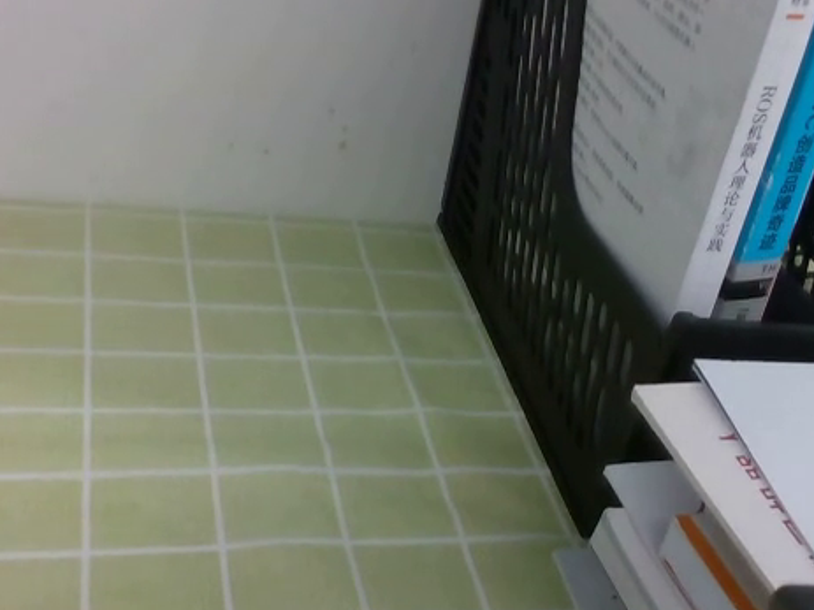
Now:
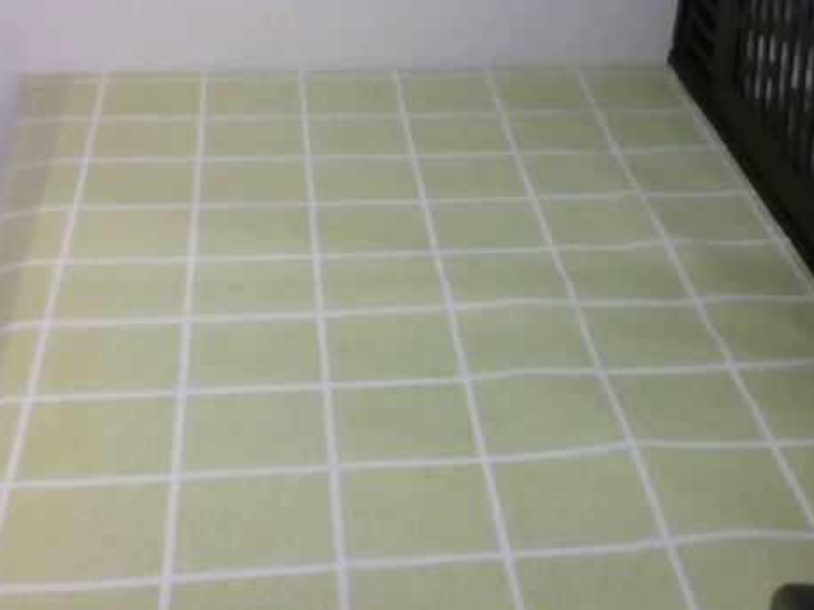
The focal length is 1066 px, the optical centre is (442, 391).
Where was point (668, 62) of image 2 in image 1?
[437, 224]
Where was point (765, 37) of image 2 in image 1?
[513, 231]
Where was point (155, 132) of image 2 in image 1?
out of view
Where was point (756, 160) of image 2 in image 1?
[503, 336]
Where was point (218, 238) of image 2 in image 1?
out of view
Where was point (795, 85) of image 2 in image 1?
[534, 279]
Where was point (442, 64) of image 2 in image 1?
[229, 208]
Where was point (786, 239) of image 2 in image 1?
[521, 413]
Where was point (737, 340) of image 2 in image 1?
[470, 513]
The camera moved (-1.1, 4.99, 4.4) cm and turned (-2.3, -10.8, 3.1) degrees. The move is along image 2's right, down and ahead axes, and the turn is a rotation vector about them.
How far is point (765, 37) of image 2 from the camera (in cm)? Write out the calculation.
Same point in image 1: (513, 231)
Lens distortion: small
Corrected for the turn = (513, 231) rotated by (2.3, 10.8, -3.1) degrees = (711, 172)
Disparity in y = 172 - 37 = 135 px
Pixels from centre = 172 - 391 = -219 px
Depth = (focal length * move down - pixels from centre * move ahead) / disparity = (1066 * 4.99 - (-219) * 4.4) / 135 = (5319.34 - (-963.6)) / 135 = 6282.94 / 135 = 46.5 cm
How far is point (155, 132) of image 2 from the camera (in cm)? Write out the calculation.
Same point in image 1: out of view, so can't triangulate
Depth by eye: about 50.4 cm
